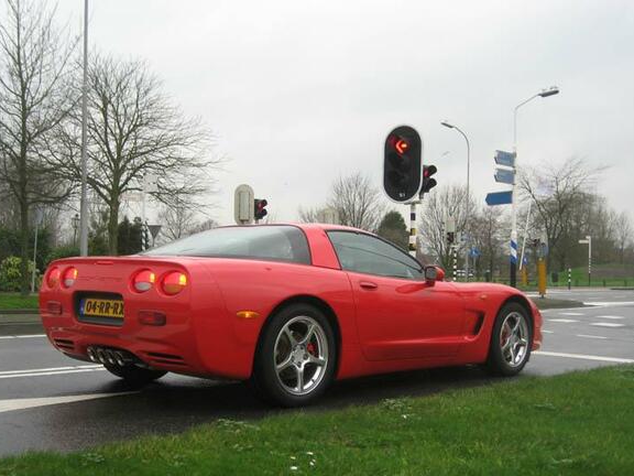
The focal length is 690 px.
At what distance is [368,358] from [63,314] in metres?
2.28

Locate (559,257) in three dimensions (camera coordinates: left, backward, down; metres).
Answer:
(-25.17, -71.95, 2.00)

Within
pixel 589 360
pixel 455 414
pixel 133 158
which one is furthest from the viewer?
pixel 133 158

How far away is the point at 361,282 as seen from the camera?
533 centimetres

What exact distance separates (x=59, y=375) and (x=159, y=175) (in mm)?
17672

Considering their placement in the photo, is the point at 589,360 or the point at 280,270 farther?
the point at 589,360

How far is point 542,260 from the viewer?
25713 mm

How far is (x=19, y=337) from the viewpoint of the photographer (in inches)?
409

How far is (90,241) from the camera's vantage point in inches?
1373

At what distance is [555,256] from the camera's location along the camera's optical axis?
72.2 m

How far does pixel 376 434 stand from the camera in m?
3.92

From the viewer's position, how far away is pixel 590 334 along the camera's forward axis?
12.4 metres

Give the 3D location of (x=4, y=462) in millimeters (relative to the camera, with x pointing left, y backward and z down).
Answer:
(1464, -3209, 1051)

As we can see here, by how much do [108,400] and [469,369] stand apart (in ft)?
12.3

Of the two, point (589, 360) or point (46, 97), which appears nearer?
point (589, 360)

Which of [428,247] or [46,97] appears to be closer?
[46,97]

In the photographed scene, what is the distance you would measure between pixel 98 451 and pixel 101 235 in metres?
33.3

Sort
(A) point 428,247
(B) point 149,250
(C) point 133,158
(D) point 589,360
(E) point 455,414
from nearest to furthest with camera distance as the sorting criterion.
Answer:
(E) point 455,414, (B) point 149,250, (D) point 589,360, (C) point 133,158, (A) point 428,247

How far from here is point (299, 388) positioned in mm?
4897

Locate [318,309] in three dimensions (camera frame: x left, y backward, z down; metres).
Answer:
(-0.01, -5.02, 0.52)

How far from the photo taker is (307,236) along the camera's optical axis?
5.39 m

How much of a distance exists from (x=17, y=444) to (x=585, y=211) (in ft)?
234

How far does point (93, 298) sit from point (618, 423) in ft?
11.7
